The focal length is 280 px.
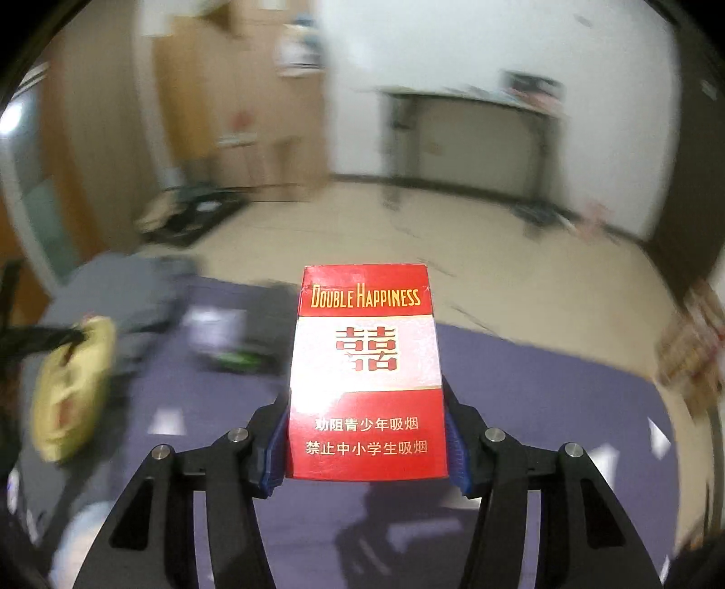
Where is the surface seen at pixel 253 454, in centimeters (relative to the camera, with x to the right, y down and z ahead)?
(-3.3, 4.3, 7.1)

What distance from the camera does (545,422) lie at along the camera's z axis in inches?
8.62

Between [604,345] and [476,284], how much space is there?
617 millimetres

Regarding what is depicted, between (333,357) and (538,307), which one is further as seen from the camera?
(538,307)

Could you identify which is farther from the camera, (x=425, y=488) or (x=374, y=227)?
(x=374, y=227)

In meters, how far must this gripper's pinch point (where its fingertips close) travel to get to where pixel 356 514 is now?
0.146

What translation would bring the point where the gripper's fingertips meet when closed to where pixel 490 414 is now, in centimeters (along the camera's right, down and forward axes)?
(11.3, 6.2, 10.6)

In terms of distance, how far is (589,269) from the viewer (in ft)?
3.800

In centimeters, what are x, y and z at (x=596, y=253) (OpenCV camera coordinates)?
(133.6, -31.8, 125.0)

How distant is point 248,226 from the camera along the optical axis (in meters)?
1.613

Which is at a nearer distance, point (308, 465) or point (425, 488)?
point (308, 465)

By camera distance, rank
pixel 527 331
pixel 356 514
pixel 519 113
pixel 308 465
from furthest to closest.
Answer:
pixel 519 113, pixel 527 331, pixel 356 514, pixel 308 465

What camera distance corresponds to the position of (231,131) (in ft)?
5.078

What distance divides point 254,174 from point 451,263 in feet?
4.731

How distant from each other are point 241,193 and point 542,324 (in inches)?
77.37

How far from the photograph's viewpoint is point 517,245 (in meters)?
1.317

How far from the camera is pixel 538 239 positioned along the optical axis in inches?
53.38

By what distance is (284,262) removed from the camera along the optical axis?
1305 millimetres

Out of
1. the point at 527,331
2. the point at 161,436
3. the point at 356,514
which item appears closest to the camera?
the point at 356,514

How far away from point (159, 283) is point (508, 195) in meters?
1.935

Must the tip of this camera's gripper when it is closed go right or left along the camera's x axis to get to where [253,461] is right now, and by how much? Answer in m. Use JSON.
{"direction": "left", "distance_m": 0.034}

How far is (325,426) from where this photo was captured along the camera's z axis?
0.294ft

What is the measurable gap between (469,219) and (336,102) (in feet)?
3.948

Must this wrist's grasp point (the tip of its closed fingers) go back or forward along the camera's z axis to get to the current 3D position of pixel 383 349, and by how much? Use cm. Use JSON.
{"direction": "back", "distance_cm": 2.6}

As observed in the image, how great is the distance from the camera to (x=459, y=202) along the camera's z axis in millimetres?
1673

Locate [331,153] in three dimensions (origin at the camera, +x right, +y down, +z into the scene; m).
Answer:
(-0.263, -1.131, 1.868)

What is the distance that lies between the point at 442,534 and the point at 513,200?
196.3cm
